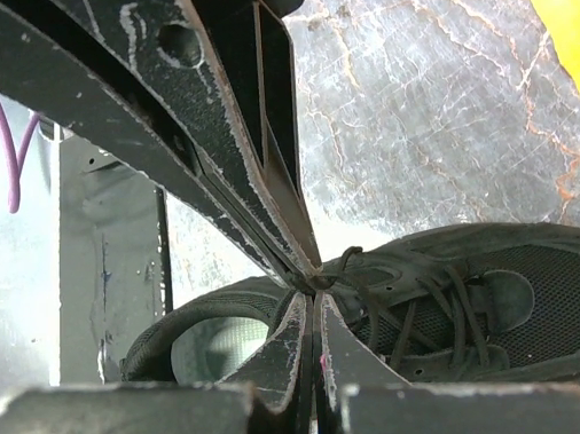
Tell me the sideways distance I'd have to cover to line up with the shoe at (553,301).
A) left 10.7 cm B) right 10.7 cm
B) right 10.7 cm
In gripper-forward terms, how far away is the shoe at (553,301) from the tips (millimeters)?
30 mm
